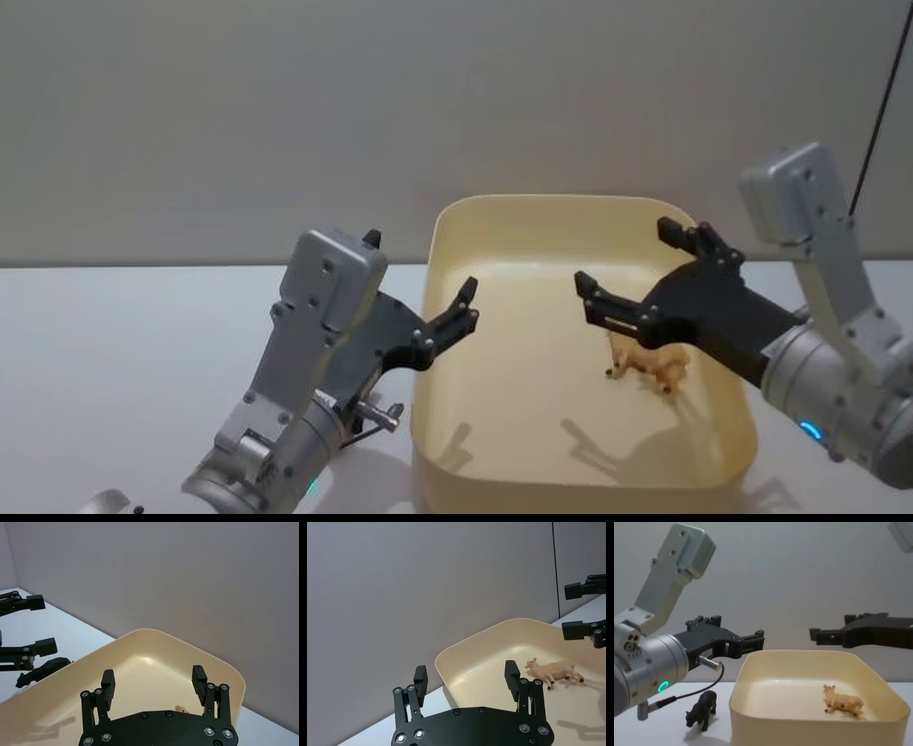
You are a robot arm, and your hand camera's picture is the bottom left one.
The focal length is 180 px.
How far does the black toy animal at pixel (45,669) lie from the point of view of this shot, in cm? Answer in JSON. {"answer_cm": 33.4}
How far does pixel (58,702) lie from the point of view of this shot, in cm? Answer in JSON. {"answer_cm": 29.7}
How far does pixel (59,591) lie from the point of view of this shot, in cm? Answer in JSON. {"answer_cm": 61.0}
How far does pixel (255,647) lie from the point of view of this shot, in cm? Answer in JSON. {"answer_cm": 31.3}
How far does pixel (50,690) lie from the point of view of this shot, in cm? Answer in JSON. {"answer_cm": 27.8}
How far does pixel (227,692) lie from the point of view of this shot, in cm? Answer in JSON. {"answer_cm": 14.7}
